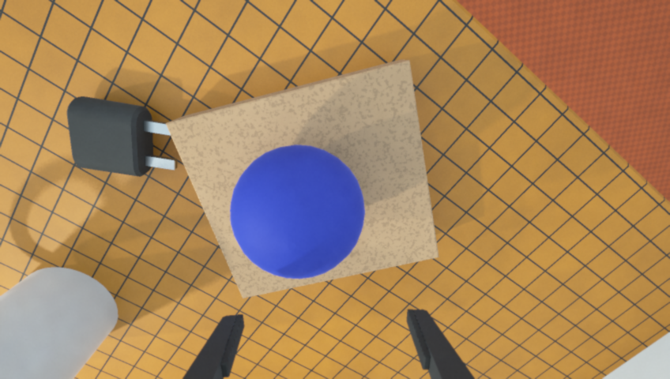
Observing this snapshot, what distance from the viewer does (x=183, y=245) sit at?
9.57 inches

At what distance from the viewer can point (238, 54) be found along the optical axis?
0.638ft

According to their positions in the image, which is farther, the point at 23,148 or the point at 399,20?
the point at 23,148

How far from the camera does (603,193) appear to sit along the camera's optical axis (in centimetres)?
23.1

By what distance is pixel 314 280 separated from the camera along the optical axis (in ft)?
0.74

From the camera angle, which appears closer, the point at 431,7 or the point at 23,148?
the point at 431,7

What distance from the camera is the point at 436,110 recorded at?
208mm

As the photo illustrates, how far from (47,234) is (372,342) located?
10.31 inches

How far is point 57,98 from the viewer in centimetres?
20.2

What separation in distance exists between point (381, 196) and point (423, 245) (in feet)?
0.15

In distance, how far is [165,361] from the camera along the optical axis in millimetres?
287

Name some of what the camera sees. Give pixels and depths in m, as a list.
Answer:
- box (336, 125): 0.185 m
- ball (297, 212): 0.135 m
- charger (114, 136): 0.189 m

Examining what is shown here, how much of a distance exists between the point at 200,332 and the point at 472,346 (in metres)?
0.23

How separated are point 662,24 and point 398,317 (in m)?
1.11

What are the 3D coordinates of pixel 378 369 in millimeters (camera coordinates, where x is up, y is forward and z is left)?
(-160, 294, -39)

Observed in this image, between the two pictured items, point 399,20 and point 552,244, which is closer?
point 399,20

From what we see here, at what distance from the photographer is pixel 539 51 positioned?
0.87 m

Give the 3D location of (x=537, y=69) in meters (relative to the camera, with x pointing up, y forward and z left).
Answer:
(0.322, 0.889, -0.545)
